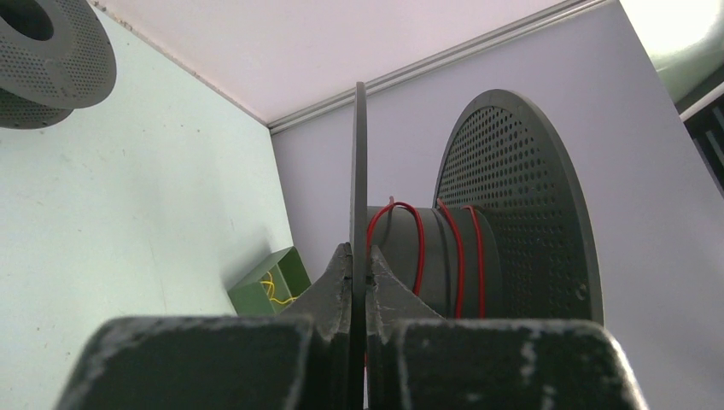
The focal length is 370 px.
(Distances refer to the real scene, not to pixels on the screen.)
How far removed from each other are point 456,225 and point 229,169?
2.231 ft

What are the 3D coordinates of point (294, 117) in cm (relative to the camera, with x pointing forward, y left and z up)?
(103.6, 20.0, 24.8)

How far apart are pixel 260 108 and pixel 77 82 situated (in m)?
0.583

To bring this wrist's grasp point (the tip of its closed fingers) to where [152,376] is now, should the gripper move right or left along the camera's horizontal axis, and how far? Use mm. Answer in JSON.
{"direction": "left", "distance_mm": 16}

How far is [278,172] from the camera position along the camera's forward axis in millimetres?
1044

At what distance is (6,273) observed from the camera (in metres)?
0.339

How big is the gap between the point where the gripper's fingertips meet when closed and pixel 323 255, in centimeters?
83.2

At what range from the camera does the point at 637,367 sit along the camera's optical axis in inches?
29.52

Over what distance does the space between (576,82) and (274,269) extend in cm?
82.8

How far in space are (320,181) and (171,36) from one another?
18.85 inches

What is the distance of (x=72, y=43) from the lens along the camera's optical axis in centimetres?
40.8

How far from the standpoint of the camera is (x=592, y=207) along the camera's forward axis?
82.2 centimetres

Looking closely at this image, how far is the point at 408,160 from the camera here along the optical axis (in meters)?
0.948

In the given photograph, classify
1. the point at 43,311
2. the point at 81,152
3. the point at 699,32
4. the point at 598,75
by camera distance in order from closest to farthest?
the point at 43,311
the point at 81,152
the point at 598,75
the point at 699,32

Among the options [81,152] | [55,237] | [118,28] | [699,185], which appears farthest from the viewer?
[699,185]

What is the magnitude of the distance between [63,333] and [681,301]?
103.7 centimetres

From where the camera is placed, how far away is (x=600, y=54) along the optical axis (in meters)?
0.868

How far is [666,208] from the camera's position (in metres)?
0.785

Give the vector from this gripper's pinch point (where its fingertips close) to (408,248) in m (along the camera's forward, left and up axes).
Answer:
(0.016, -0.021, 0.000)

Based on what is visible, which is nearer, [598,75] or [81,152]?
[81,152]

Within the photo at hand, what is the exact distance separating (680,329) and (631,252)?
0.173 meters

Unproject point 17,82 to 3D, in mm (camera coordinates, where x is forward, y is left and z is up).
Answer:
(339, 323, 115)

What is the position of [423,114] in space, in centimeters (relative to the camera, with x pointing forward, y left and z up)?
(95.9, -15.2, 23.6)

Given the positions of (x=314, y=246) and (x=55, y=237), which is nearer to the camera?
(x=55, y=237)

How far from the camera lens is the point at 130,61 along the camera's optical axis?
58.4 centimetres

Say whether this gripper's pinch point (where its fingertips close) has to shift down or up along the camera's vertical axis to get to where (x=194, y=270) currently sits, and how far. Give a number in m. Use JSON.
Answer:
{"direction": "down", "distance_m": 0.082}

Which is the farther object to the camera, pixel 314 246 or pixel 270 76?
pixel 314 246
